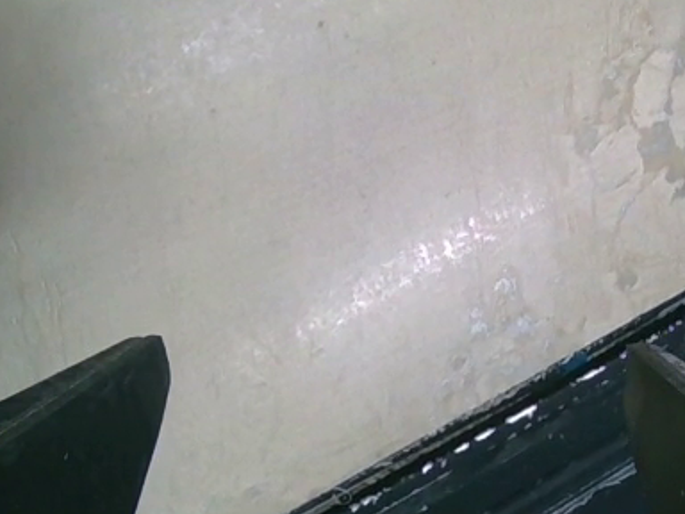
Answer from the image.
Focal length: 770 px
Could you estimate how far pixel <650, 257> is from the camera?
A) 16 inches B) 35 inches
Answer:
A
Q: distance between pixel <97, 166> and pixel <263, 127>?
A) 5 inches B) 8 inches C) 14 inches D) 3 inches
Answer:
D
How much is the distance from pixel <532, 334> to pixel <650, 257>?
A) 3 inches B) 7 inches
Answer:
A
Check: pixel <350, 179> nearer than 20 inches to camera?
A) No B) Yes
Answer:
B
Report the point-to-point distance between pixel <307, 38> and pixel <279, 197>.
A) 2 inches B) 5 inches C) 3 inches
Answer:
C
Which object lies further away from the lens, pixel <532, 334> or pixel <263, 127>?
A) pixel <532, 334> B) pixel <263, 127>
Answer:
A
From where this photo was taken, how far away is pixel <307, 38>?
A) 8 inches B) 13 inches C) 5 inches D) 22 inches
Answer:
B
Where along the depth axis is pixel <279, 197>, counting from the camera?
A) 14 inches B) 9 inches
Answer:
A
